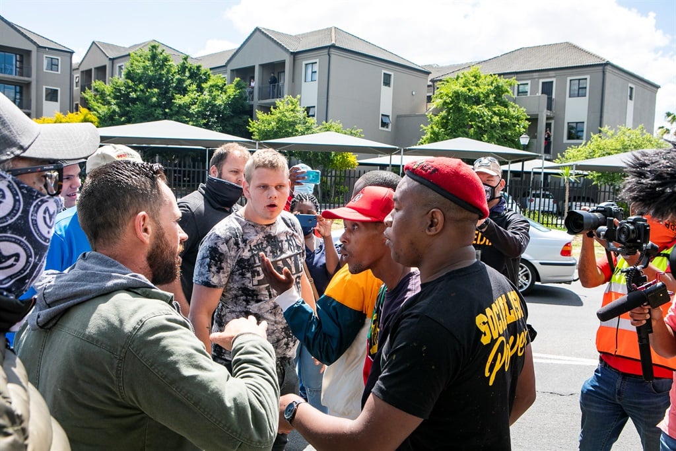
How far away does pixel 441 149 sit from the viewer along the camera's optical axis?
14.4 metres

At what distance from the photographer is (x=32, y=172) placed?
1.40 metres

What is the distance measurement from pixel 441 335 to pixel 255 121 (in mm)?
38719

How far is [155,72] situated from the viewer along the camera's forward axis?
41594mm

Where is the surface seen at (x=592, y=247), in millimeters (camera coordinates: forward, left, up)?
(3191, -1515, -134)

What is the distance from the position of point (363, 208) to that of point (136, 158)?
1830 mm

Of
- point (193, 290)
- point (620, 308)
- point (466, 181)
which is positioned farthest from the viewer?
point (193, 290)

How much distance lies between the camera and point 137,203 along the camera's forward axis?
1.76m

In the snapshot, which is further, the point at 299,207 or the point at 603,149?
the point at 603,149

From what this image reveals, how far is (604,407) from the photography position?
3.10 meters

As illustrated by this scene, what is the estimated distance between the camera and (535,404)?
4.98 metres

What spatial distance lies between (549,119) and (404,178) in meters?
45.3

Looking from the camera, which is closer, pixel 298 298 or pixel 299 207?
pixel 298 298

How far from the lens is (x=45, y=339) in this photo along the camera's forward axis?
161cm

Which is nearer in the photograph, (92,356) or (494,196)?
(92,356)

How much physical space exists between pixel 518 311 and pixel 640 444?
3.20 metres

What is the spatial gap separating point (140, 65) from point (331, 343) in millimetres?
43460

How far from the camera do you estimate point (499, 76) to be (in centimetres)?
4550

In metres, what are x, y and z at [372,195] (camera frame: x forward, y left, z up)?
(2.62, -0.17, 0.15)

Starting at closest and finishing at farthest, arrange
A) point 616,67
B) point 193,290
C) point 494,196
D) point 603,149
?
point 193,290 < point 494,196 < point 603,149 < point 616,67

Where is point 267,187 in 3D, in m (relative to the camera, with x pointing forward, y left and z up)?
(3.37, 0.45, 0.24)

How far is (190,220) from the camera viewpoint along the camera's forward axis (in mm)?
3926

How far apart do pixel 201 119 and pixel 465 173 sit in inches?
1625
